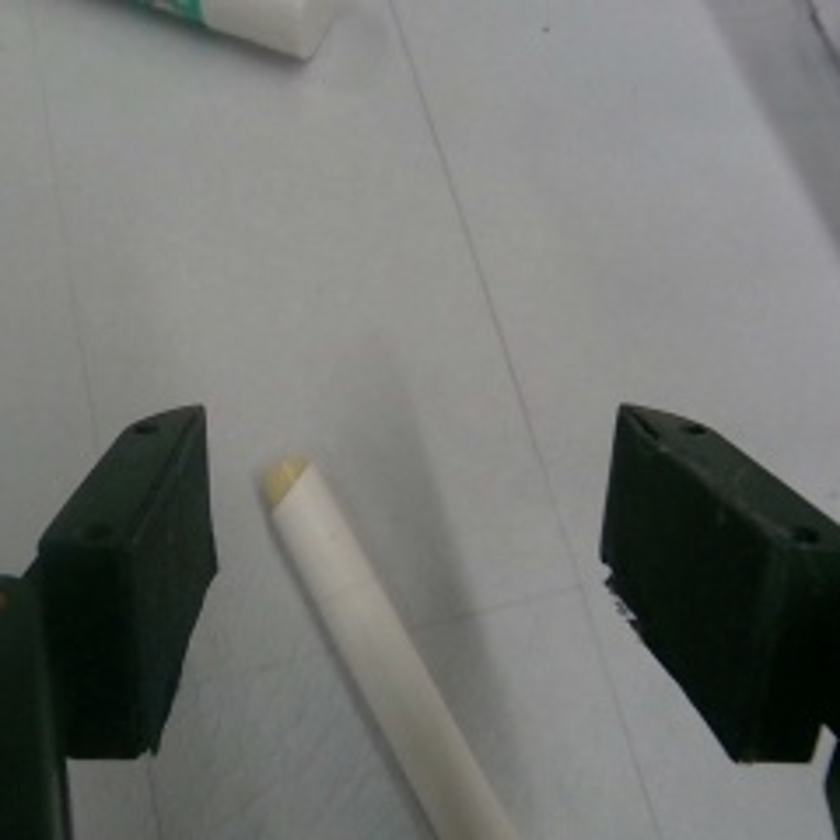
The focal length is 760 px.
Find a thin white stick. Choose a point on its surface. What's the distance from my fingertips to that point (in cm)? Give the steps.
Where the fingertips would meet: pixel (401, 462), depth ≈ 11.2 cm
Thin white stick: pixel (372, 659), depth ≈ 15.1 cm
Ahead = object depth − fingertip depth = 15.1 − 11.2 = 3.9 cm
Right of the fingertips ≈ -0.3 cm
Down from the fingertips ≈ 4.1 cm
Total distance = √(ahead² + right² + down²) = √(3.9² + (-0.3)² + 4.1²) = 5.7 cm
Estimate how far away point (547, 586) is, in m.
0.158
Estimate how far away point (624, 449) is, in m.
0.094
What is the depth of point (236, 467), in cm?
16.4
